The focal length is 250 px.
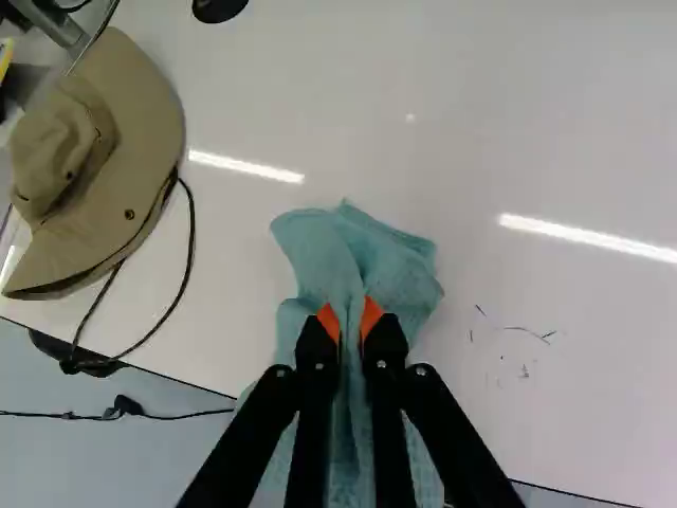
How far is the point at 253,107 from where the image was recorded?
315 millimetres

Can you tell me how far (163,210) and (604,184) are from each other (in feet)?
1.620

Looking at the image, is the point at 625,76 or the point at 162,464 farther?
the point at 162,464

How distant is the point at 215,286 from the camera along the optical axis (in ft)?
0.926

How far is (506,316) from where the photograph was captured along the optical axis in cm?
24.5

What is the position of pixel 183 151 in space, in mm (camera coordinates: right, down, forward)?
(-208, -142, 315)

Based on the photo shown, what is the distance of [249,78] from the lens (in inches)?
12.69

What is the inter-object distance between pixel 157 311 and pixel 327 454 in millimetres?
287

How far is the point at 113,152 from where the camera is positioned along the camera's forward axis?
29.5 cm

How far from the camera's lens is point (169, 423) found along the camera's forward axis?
1.039m

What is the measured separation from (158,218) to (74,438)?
4.969 ft

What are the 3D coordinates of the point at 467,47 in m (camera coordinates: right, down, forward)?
(0.142, -0.263, 0.299)

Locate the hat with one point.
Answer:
(139, 131)

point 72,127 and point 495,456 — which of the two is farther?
point 72,127

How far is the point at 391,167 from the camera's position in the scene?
28.3 cm

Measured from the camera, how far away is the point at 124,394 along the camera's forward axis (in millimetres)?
1075

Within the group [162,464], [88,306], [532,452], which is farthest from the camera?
[162,464]

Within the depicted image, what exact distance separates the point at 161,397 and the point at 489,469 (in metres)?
1.379
